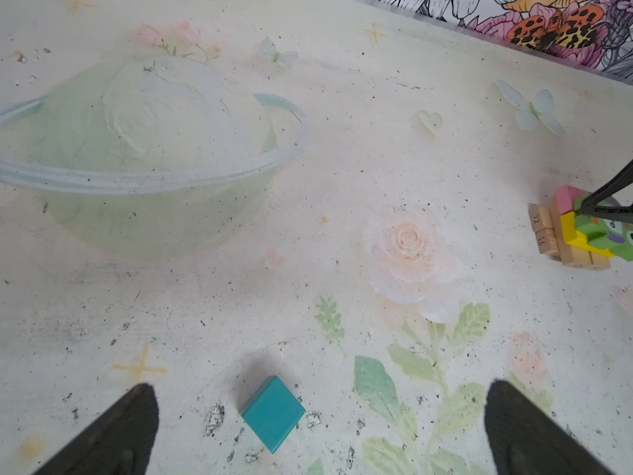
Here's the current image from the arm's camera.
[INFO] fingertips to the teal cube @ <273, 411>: Left: 3 centimeters, down: 12 centimeters, forward: 8 centimeters
